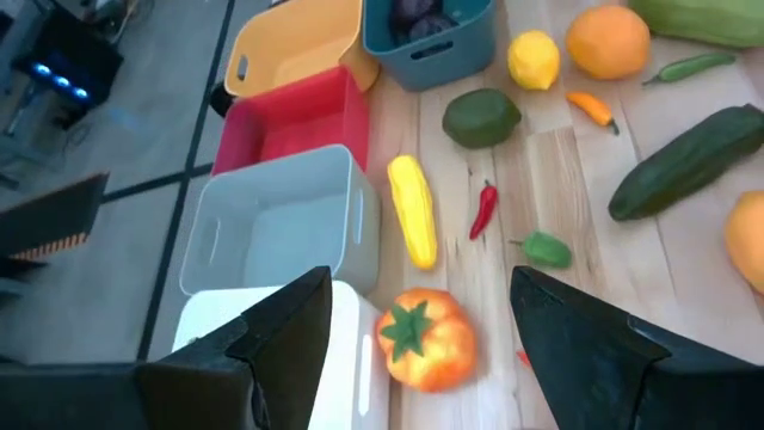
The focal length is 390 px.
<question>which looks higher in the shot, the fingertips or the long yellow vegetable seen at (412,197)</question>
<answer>the long yellow vegetable seen at (412,197)</answer>
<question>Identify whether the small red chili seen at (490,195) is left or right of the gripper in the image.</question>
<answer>right</answer>
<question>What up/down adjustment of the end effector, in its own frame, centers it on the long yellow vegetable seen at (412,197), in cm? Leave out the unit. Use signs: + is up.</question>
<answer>-5.3</answer>
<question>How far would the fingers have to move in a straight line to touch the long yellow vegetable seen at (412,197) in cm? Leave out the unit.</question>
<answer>26.8</answer>
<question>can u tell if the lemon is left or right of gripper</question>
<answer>right</answer>
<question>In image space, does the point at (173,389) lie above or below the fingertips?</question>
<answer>below</answer>
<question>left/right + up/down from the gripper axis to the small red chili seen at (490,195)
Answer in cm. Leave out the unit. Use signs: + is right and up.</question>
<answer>8.8, -4.9</answer>
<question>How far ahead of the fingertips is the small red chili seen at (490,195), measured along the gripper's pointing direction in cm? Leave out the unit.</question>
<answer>25.7</answer>
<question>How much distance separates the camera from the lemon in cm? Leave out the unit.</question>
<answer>37.5</answer>
